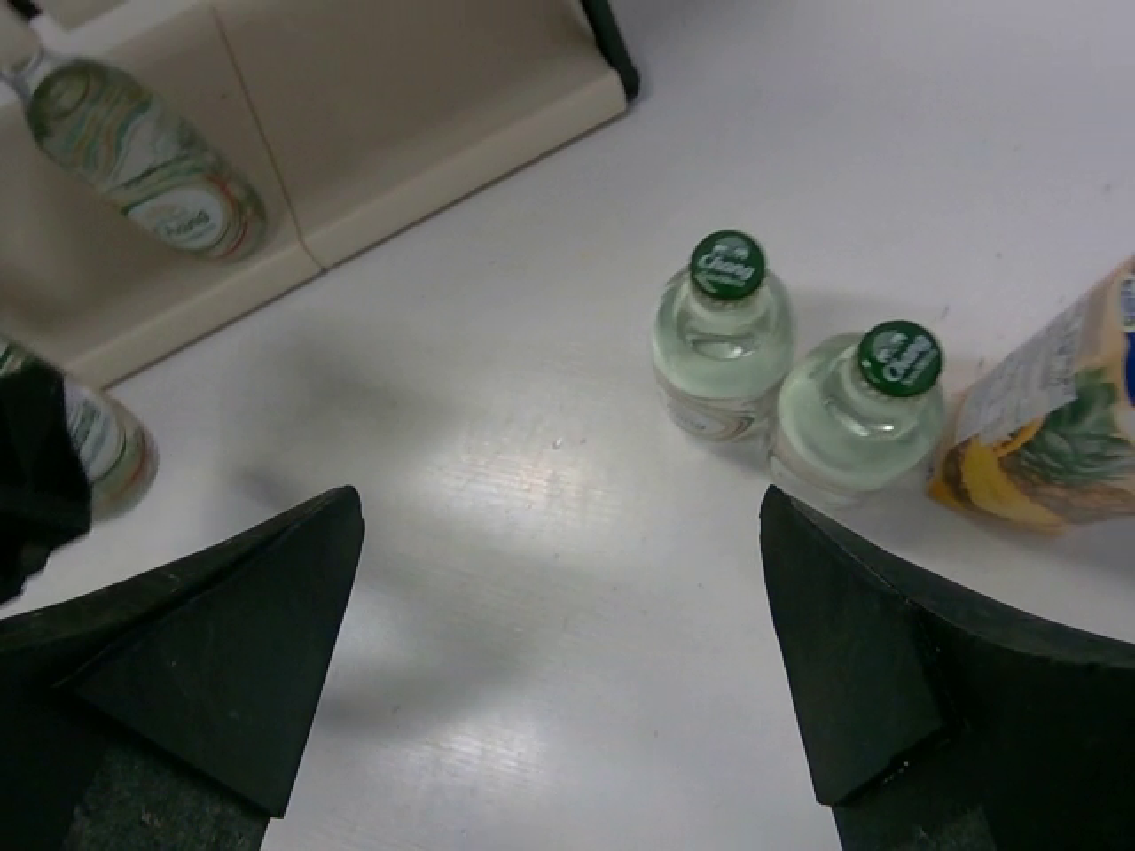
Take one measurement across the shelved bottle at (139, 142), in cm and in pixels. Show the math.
Physical span: about 6.0 cm
Edge pixels: (101, 194), (168, 105)
Span in pixels = sqrt((168 - 101)^2 + (194 - 105)^2) = 111 px
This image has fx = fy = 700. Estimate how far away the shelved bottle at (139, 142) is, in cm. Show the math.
Depth = focal length * physical span / span in pixels = 700 * 6.0 / 111 = 37.8 cm
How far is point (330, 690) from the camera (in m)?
0.40
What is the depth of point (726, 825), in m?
0.35
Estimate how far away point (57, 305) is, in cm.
47.0
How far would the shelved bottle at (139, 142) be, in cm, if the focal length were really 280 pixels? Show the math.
Depth = focal length * physical span / span in pixels = 280 * 6.0 / 111 = 15.1 cm
